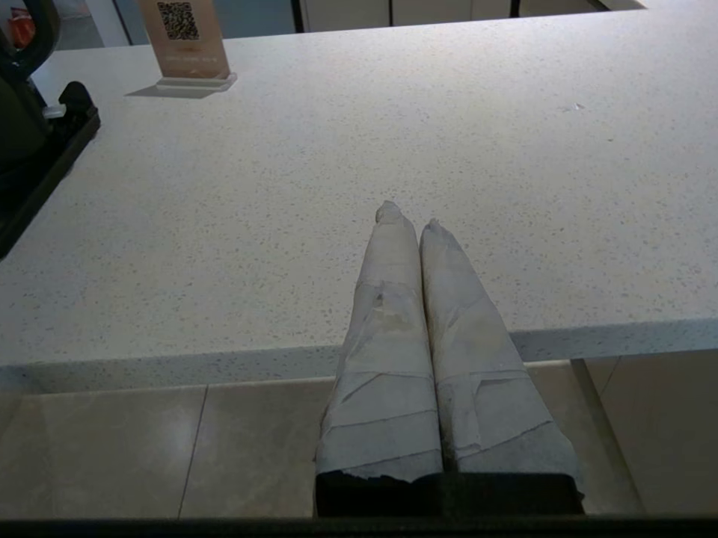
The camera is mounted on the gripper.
Please tell me whether the spot at pixel 680,83 or the spot at pixel 637,494 is farther from the camera.
=> the spot at pixel 637,494
Does the spot at pixel 270,50 fall at a range of less than 950 mm from the camera?
=> yes
the depth at the spot at pixel 245,339?
=> 324 mm
What's the depth to the spot at pixel 166,346?
=> 327 mm
Estimate the camera's range to the spot at pixel 58,483.
=> 1140 mm
